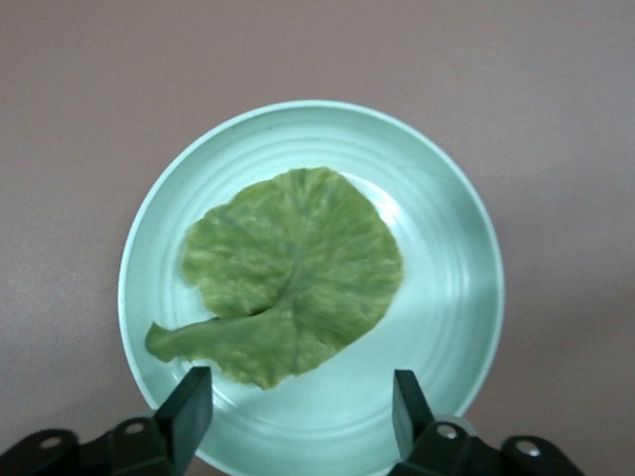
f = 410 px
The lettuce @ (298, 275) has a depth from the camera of 0.220 m.
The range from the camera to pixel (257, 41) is 0.238 m.
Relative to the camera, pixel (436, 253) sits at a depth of 0.237 m.
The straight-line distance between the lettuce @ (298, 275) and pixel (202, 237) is 0.054 m.
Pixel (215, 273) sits 0.213 m from the camera.
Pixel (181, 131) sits 0.229 m from the camera.
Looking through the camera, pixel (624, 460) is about 0.256 m away.
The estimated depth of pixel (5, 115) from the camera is 0.217 m.
